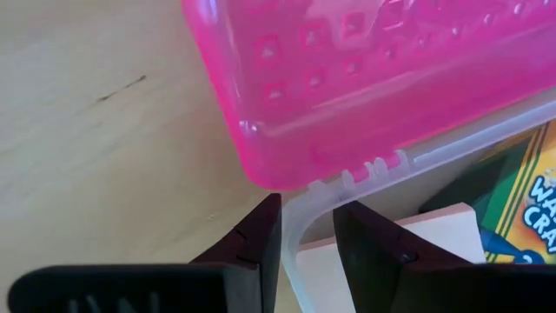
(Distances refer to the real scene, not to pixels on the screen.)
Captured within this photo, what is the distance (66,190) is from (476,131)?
0.580 ft

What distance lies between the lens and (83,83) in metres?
0.106

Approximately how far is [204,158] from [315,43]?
6.6cm

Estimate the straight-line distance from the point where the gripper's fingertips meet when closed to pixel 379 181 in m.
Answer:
0.032

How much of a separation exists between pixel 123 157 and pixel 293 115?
0.071 meters

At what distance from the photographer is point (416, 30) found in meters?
0.119

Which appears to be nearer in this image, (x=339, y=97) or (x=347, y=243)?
(x=347, y=243)

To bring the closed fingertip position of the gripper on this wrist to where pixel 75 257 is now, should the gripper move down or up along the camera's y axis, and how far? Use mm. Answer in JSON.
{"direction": "down", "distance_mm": 21}

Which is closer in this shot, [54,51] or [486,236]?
[54,51]

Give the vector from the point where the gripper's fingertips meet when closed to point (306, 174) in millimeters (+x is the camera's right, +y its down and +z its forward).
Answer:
(1, -13, 15)

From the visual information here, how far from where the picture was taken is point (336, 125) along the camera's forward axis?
122 mm

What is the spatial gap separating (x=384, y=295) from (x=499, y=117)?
116mm

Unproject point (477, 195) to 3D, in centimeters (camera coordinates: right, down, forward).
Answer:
(10.1, 1.8, 14.3)

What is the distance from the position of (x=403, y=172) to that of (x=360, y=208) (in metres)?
0.041

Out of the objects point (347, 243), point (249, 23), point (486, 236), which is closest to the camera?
point (347, 243)

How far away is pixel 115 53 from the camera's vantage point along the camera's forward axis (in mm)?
107

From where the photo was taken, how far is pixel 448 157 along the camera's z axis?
12.7 cm

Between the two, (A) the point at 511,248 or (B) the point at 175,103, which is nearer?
(B) the point at 175,103

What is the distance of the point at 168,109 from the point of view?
0.114 m

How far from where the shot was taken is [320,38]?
0.113 m

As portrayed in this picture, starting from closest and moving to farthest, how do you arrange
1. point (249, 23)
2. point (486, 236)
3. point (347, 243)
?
point (347, 243) → point (249, 23) → point (486, 236)

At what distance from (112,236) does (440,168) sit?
0.157 meters

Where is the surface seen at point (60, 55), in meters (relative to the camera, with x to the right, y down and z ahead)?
(-0.082, -0.039, 0.103)

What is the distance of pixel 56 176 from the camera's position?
4.23 inches

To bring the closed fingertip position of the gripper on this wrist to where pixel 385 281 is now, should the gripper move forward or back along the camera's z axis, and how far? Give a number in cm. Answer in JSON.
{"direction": "back", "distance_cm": 4.8}

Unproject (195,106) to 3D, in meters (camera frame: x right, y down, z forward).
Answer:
(-0.035, -0.022, 0.116)

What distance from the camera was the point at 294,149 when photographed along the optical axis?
0.401ft
